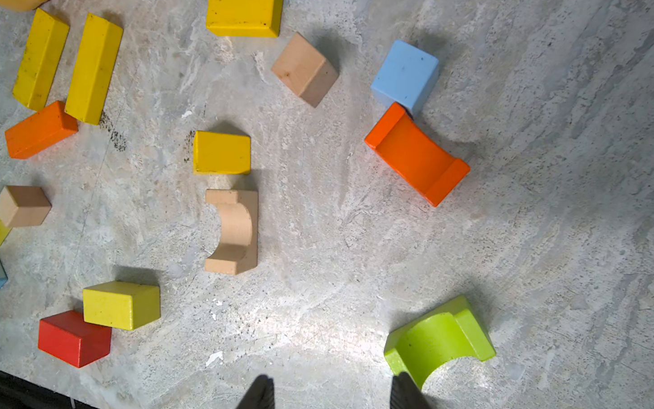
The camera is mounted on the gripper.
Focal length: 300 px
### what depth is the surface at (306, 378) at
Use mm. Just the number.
237

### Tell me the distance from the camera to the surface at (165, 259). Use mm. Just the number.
274

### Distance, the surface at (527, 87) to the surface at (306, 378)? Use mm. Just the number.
249

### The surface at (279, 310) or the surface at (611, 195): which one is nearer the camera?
surface at (611, 195)

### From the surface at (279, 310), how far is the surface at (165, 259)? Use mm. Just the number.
120

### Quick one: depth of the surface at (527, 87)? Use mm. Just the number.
197

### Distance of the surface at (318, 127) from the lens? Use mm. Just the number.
234

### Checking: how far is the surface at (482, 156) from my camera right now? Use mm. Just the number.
204

